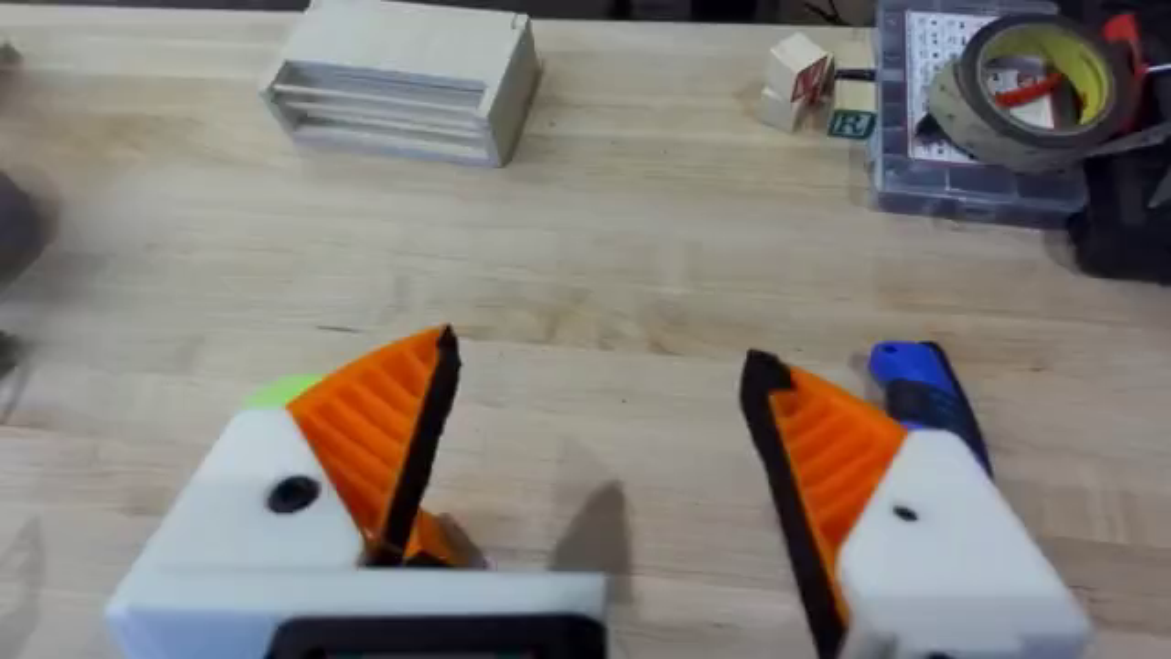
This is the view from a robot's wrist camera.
the tape roll at (1018, 145) depth (cm): 41.9
required jaw opening for the tape roll at (1018, 145) (cm): 11.1
